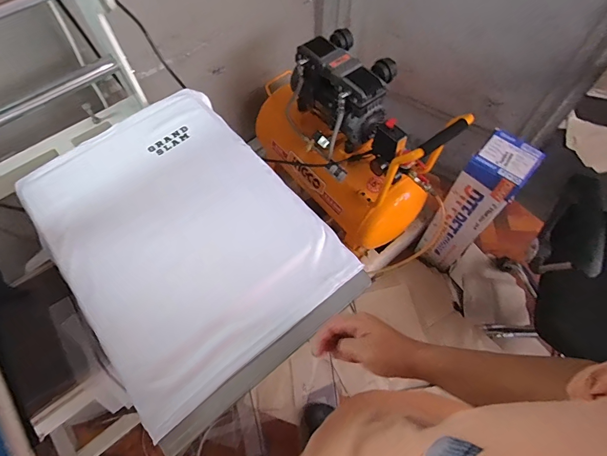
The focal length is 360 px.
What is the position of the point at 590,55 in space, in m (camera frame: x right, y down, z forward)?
(0.814, -0.489, 1.016)

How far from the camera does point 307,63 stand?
1.013 m

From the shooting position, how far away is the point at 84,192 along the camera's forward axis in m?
0.691

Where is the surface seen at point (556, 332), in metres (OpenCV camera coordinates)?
(0.693, 0.286, 0.984)

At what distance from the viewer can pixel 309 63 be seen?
1.011 m

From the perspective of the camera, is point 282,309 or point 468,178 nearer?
point 282,309

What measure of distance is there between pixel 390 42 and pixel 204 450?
1.628 m

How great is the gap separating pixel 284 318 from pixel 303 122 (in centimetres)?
79.3

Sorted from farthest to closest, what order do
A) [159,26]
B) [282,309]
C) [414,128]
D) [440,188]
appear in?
1. [440,188]
2. [414,128]
3. [159,26]
4. [282,309]

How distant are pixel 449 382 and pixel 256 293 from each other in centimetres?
34.0

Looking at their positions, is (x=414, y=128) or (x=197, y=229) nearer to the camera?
(x=197, y=229)

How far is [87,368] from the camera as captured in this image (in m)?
0.627

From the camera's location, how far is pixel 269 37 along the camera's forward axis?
1288 millimetres

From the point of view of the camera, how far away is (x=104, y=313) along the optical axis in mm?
577

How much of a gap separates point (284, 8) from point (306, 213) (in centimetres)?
95.5

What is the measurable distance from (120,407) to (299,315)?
1.210ft

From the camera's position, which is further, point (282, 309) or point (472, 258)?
point (472, 258)

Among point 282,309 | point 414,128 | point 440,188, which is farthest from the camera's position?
point 440,188

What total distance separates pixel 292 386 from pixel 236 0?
1.350 m

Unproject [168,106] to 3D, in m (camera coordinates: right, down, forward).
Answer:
(-0.293, -0.263, 0.778)

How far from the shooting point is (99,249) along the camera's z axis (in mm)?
639

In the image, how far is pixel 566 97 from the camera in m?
1.142

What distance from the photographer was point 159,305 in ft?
1.998
